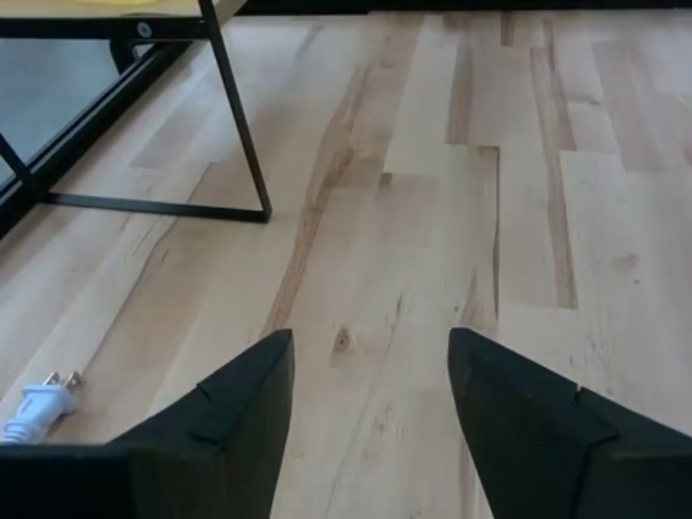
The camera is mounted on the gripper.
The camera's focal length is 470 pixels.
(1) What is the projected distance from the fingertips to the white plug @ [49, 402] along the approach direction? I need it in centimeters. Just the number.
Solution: 9.9
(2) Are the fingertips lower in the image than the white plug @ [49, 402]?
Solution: no
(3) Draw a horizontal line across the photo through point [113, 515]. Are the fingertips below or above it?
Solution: above
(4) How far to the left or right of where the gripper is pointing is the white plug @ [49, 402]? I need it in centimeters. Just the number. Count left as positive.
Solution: 15.3
